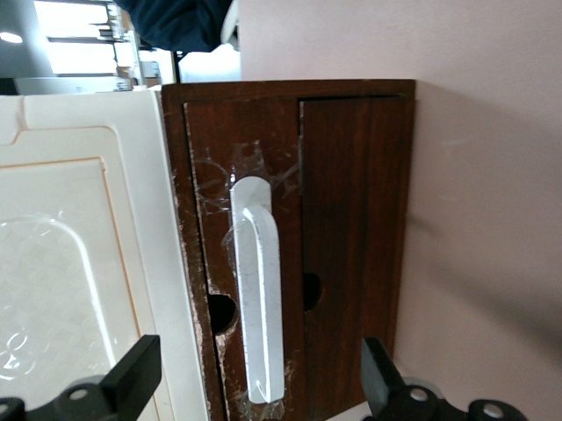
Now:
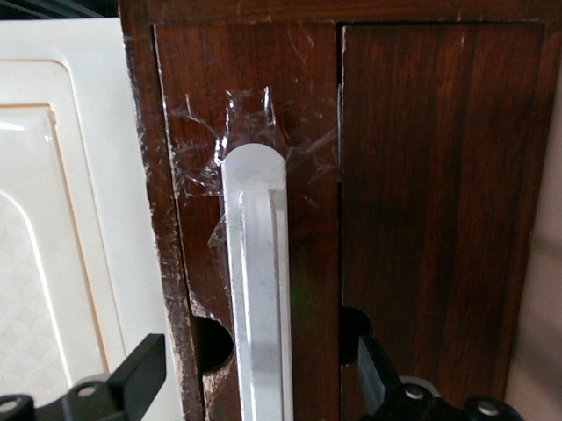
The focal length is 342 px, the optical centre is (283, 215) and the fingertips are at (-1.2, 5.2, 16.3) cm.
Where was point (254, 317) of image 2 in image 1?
[266, 284]
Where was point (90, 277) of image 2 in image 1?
[130, 280]
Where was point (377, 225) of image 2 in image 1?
[323, 219]
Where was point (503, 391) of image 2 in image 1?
[395, 311]
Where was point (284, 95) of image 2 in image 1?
[267, 144]
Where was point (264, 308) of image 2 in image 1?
[272, 279]
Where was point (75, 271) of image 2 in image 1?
[118, 277]
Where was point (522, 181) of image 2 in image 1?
[399, 184]
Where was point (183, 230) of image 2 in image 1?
[204, 236]
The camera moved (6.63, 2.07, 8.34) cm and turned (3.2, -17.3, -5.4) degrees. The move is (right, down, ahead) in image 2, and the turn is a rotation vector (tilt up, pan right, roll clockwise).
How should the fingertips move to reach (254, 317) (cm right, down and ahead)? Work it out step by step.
Match in image 1: (266, 284)
Lens distortion: small
Corrected for the turn = (266, 284) rotated by (-3.2, 17.3, 5.4) degrees = (364, 310)
Disparity in x = 364 - 254 = 110 px
Pixels from centre = 364 - 283 = 81 px
Depth = (focal length * move right - pixels from centre * move ahead) / disparity = (342 * 6.63 - 81 * 8.34) / 110 = (2267.46 - 675.54) / 110 = 1591.92 / 110 = 14.5 cm
Right of the camera = (x - centre x) * depth / focal length = (254 - 283) * 14.5 / 342 = -1.2 cm
Down from the camera = (y - centre y) * depth / focal length = (317 - 215) * 14.5 / 342 = 4.3 cm
From the fingertips = (right, down, depth) - fingertips = (-1.2, 4.3, 14.5) - (-1.2, 5.2, 16.3) = (0.0, -0.9, -1.8) cm
Between the fingers? maybe
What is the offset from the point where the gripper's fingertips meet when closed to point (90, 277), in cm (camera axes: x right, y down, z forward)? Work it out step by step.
Match in image 1: (130, 280)
Lens distortion: small
Corrected for the turn = (130, 280) rotated by (-3.2, 17.3, 5.4) degrees = (235, 285)
Disparity in x = 235 - 90 = 145 px
Pixels from centre = 235 - 283 = -48 px
Depth = (focal length * move right - pixels from centre * move ahead) / disparity = (342 * 6.63 - (-48) * 8.34) / 145 = (2267.46 - (-400.32)) / 145 = 2667.78 / 145 = 18.4 cm
Right of the camera = (x - centre x) * depth / focal length = (90 - 283) * 18.4 / 342 = -10.4 cm
Down from the camera = (y - centre y) * depth / focal length = (277 - 215) * 18.4 / 342 = 3.3 cm
From the fingertips = (right, down, depth) - fingertips = (-10.4, 3.3, 18.4) - (-1.2, 5.2, 16.3) = (-9.2, -1.9, 2.1) cm
Between the fingers? no
